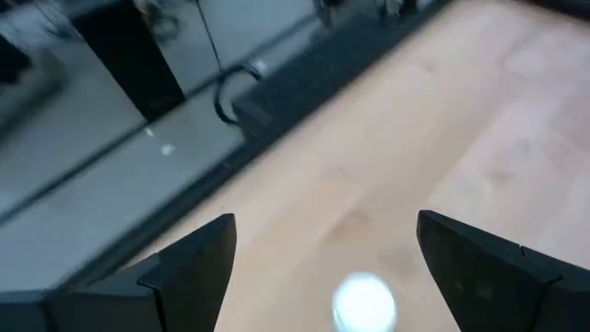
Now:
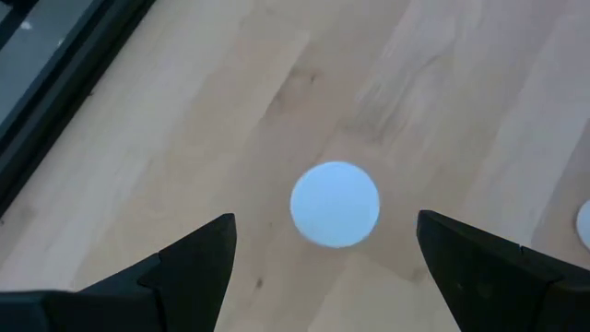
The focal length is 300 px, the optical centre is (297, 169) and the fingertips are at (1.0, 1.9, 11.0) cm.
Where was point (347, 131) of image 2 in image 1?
[381, 260]
